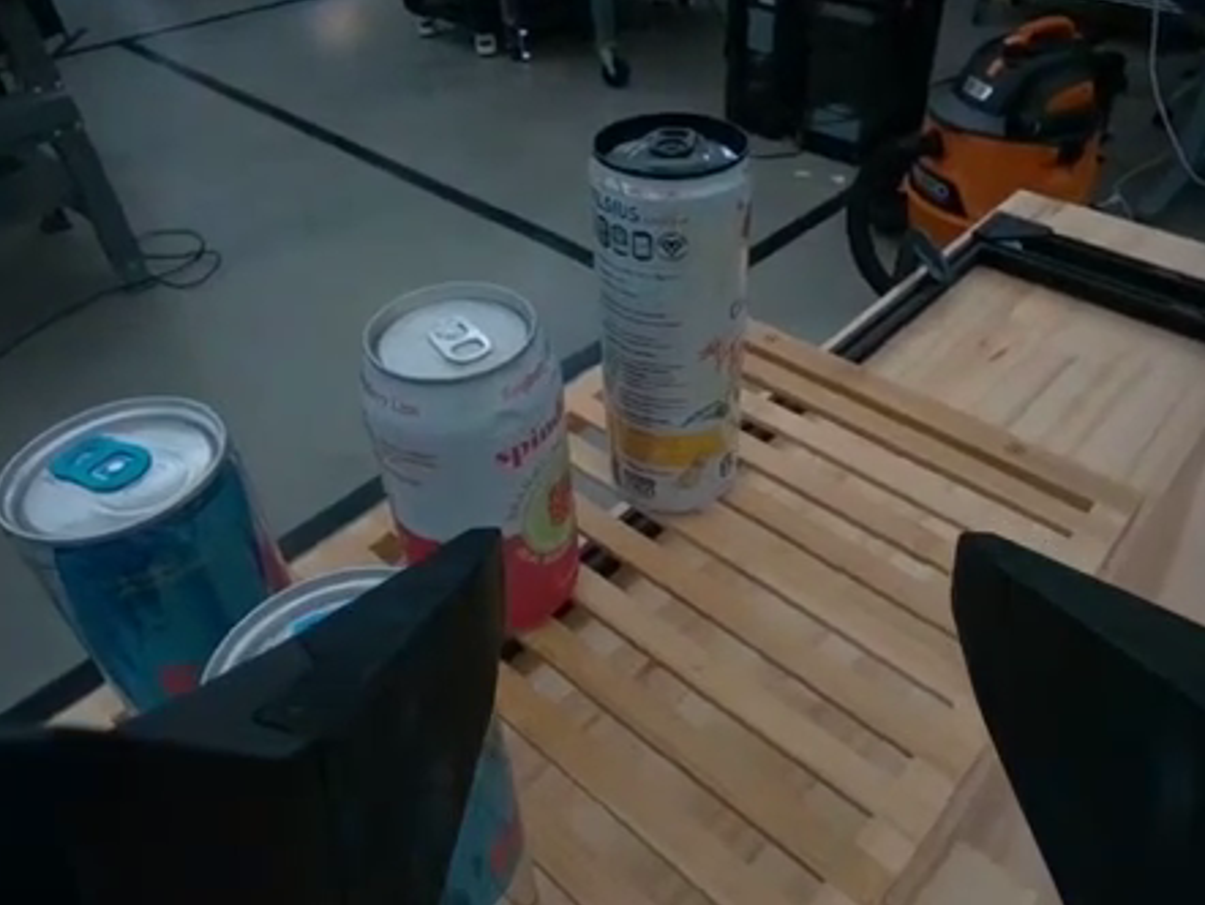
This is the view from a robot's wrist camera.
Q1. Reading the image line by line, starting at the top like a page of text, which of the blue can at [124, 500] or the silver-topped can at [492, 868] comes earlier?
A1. the blue can

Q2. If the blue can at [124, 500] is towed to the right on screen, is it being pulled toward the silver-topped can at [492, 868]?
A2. yes

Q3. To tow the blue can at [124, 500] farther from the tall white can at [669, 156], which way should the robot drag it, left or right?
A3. left

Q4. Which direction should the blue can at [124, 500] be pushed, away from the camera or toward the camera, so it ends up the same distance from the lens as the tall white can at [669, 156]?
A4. away from the camera

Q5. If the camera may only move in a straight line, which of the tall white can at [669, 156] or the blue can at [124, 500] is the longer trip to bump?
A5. the tall white can

